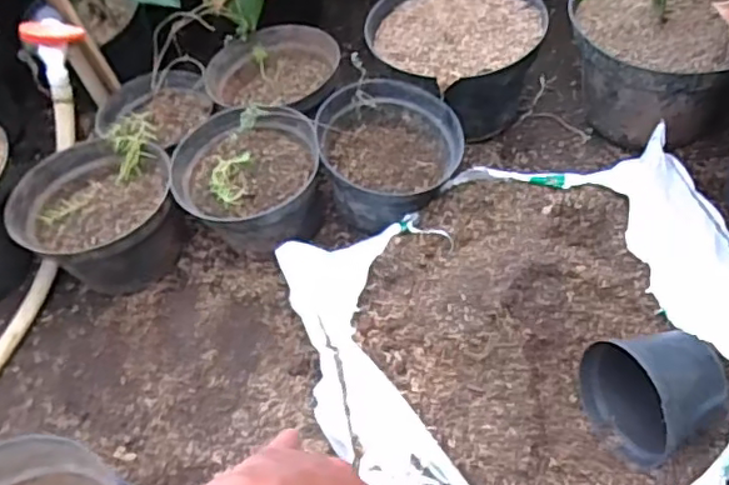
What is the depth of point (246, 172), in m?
0.781
